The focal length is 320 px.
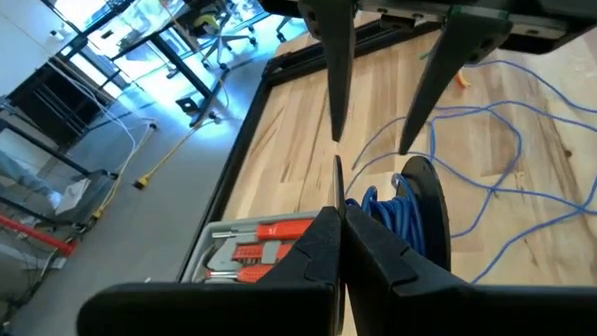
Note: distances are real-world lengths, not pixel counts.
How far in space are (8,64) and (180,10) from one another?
2.431 m

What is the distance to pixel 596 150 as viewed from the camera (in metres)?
0.292

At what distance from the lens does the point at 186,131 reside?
9.969 ft

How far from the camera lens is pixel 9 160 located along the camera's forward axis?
2945 millimetres

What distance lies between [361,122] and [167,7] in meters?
2.359

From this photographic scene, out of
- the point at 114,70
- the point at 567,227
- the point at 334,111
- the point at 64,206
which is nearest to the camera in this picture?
the point at 334,111

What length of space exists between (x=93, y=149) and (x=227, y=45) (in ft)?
7.053

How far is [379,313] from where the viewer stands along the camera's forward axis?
2.64 inches

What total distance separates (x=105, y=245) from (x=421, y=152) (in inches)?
105.26

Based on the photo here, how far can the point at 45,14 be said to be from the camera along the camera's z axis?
362.8 cm

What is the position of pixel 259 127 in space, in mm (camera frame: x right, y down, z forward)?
(-76, -79, 638)

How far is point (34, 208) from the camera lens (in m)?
3.017

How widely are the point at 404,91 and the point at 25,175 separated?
3.701 meters

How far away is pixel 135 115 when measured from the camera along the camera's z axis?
159.34 inches

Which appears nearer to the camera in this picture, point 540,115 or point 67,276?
point 540,115

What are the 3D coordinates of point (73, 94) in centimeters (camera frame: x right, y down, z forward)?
(-278.6, -91.0, 405.2)

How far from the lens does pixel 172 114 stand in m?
3.501

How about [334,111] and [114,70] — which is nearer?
[334,111]

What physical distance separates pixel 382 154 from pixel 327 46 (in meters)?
0.265

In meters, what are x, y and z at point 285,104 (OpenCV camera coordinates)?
(-0.025, -0.126, 0.644)

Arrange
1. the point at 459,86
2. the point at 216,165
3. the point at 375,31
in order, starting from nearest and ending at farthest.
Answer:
the point at 459,86, the point at 375,31, the point at 216,165

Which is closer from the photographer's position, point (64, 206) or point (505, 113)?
point (505, 113)

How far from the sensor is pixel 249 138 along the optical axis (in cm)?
62.7
